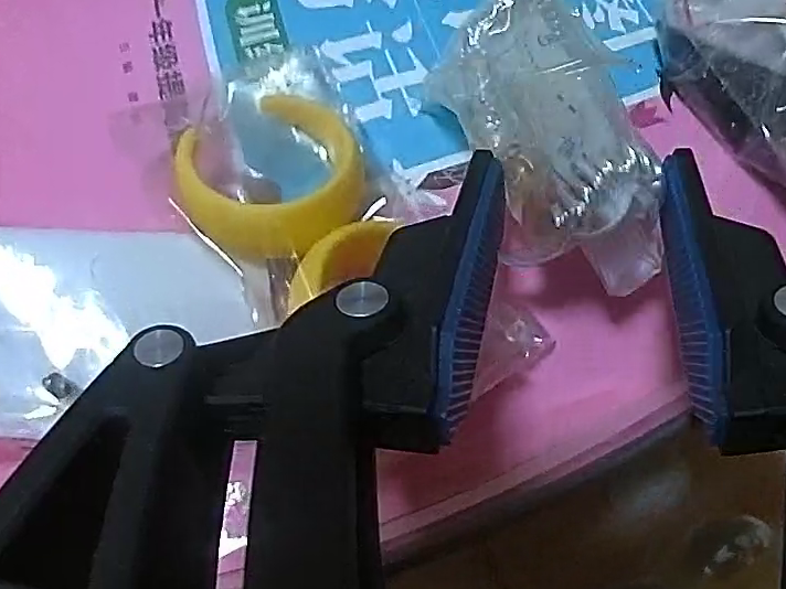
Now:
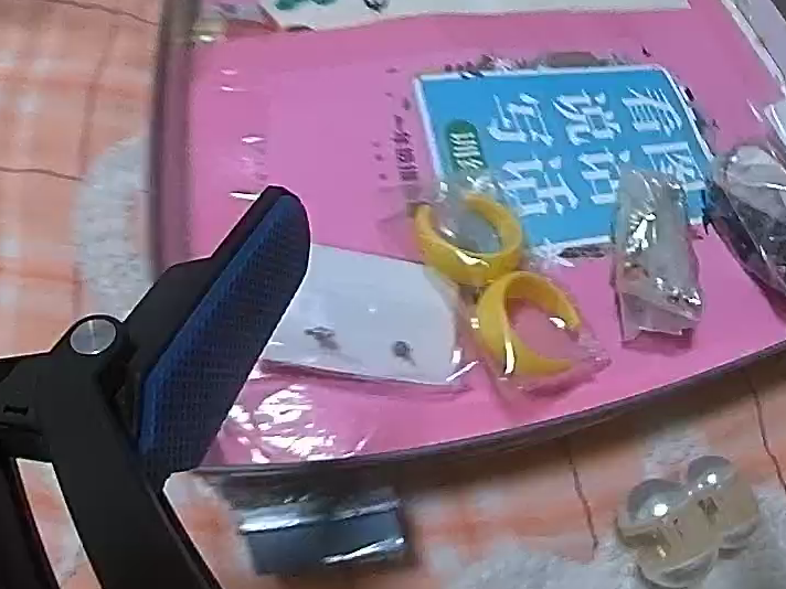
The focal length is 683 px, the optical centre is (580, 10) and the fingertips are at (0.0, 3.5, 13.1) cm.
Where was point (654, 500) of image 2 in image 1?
out of view
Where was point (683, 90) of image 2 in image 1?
out of view
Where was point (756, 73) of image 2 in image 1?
out of view
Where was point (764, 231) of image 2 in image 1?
[765, 97]
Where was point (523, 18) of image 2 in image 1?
out of view
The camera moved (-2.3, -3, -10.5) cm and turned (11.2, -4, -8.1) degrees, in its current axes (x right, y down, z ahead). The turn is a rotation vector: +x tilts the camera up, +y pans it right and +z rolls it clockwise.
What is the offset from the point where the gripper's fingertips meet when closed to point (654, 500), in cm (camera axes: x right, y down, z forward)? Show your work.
Match in image 1: out of view, so can't triangulate
Depth ≈ 15.8 cm
Right of the camera ≈ 2.1 cm
Down from the camera ≈ 14.1 cm
Offset = (right, down, depth) - fingertips = (2.1, 14.1, 15.8) - (0.0, 3.5, 13.1) = (2.1, 10.6, 2.7) cm
Between the fingers? no
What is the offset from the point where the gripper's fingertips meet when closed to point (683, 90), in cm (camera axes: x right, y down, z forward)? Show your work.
Match in image 1: out of view, so can't triangulate
Depth ≈ 32.0 cm
Right of the camera = (x - centre x) · depth / focal length = (683 - 580) · 32.0 / 683 = 4.8 cm
Down from the camera = (y - centre y) · depth / focal length = (90 - 10) · 32.0 / 683 = 3.7 cm
Offset = (right, down, depth) - fingertips = (4.8, 3.7, 32.0) - (0.0, 3.5, 13.1) = (4.8, 0.2, 18.9) cm
Between the fingers? no
